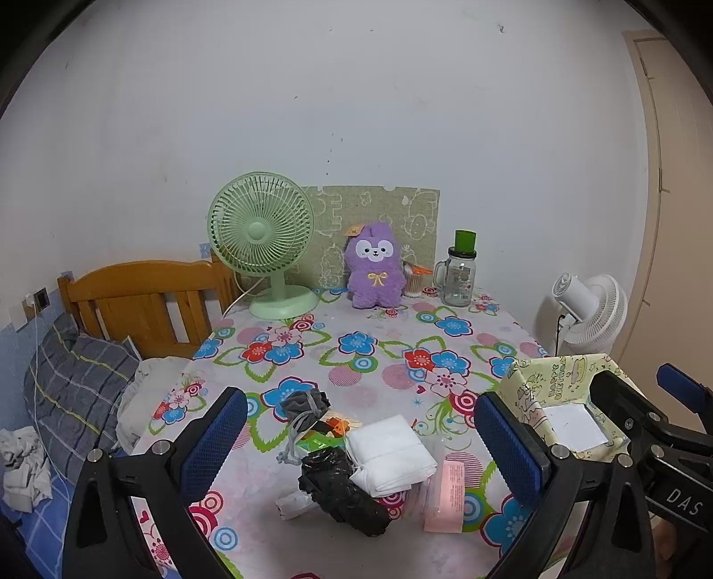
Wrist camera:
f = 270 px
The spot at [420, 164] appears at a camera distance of 25.7in.
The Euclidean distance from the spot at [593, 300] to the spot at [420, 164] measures 27.2in.
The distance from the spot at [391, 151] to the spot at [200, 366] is 26.7in.
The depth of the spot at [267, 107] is 21.8in.
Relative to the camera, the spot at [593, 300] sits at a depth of 25.3in.
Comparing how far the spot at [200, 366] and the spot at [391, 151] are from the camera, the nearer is the spot at [200, 366].
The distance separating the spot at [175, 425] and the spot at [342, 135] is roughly 28.8in.
